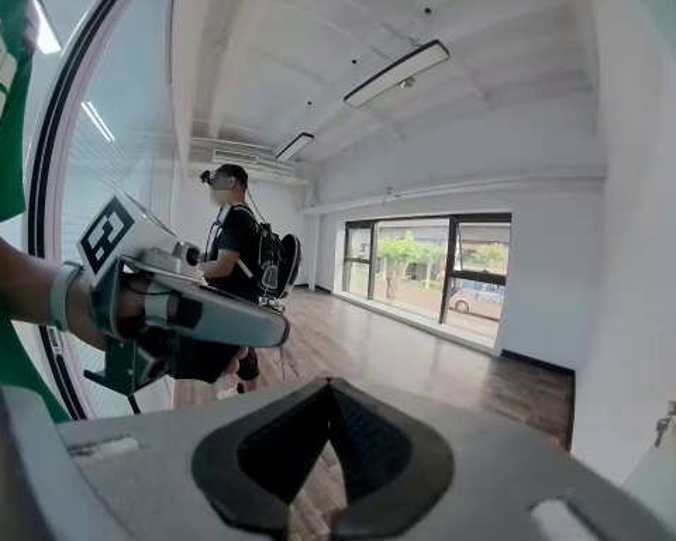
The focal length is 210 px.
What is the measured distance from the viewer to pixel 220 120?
305.1 centimetres

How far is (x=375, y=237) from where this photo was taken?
429.5cm

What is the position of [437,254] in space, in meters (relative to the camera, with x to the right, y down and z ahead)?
(1.610, -0.260, 3.300)

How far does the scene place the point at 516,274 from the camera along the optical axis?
2165 mm

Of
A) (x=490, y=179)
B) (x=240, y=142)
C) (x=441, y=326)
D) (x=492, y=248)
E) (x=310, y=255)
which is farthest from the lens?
(x=310, y=255)

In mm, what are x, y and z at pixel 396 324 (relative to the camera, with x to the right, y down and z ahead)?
(963, 892, 3414)

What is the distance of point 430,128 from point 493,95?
104.4 centimetres

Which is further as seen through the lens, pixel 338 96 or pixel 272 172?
pixel 272 172

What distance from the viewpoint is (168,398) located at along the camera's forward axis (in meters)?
1.189

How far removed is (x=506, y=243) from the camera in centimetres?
245.5

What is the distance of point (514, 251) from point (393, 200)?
6.928ft

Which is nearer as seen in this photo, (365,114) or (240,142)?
(365,114)

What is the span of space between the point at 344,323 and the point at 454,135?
3269 millimetres

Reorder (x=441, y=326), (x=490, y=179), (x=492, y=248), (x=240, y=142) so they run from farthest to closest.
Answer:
(x=240, y=142), (x=441, y=326), (x=492, y=248), (x=490, y=179)

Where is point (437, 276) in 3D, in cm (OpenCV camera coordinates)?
(161.2, 10.5, 331.1)

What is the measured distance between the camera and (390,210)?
146.09 inches

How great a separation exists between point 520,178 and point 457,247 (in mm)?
1341

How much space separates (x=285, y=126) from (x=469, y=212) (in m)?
3.436

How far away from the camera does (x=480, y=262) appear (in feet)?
9.039

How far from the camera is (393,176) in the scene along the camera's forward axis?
3407 millimetres

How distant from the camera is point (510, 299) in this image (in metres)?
2.219

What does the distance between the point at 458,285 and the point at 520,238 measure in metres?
1.155

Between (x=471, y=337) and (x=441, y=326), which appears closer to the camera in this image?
(x=471, y=337)
